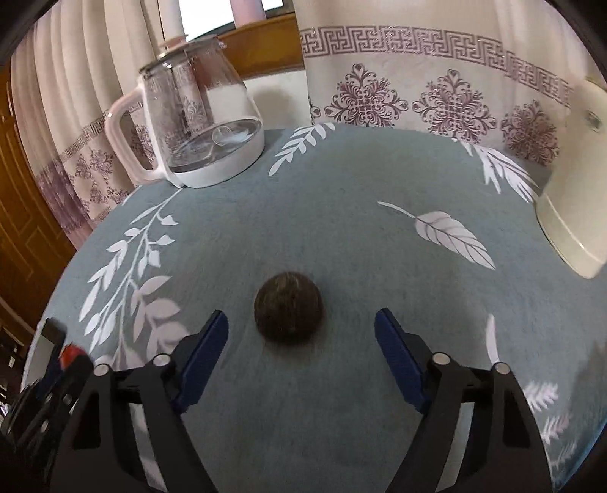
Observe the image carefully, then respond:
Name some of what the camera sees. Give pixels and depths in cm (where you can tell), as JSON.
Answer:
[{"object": "cream thermos", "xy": [576, 182]}, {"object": "dark brown round fruit", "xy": [288, 312], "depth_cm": 12.3}]

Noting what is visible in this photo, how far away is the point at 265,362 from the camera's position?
0.13 m

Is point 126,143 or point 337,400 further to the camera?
point 126,143

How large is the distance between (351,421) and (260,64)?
1.718 feet

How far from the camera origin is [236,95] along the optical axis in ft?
0.78

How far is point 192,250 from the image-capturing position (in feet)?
0.65

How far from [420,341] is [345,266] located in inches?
3.36

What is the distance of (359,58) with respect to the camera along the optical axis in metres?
0.27

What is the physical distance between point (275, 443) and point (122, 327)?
0.16 m

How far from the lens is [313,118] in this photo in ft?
1.15

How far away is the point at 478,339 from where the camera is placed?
10.5 cm

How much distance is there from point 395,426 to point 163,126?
0.36 metres

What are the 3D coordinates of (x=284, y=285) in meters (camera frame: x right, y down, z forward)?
(-0.009, 0.020, 0.130)

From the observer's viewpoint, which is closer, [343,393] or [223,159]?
[343,393]

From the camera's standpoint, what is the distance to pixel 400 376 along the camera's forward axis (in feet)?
0.26

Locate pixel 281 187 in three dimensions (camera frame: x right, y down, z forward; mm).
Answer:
(-21, -65, 237)

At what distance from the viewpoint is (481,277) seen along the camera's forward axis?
0.429 ft

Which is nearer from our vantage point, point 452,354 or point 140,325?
point 452,354
